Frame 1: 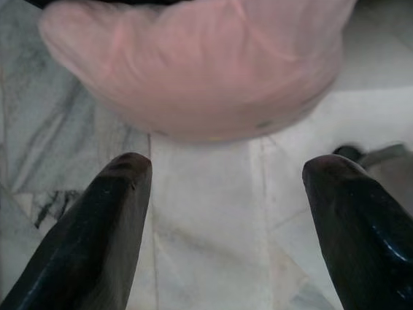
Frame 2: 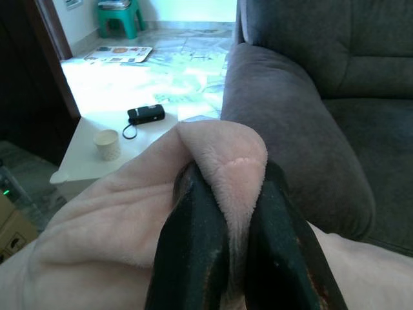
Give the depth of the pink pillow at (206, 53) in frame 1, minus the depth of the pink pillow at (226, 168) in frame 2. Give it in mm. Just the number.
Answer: 293
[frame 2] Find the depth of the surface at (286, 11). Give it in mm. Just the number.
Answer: 701
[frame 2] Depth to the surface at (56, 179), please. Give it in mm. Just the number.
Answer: 667
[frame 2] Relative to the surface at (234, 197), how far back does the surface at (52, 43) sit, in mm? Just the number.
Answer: 685
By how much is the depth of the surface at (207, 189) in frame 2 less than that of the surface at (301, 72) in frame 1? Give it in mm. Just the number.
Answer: 309
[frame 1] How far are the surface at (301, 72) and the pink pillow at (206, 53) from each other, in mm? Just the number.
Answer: 124
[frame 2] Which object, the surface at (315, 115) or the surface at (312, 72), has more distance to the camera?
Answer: surface at (312, 72)
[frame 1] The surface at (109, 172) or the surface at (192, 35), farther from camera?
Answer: surface at (192, 35)
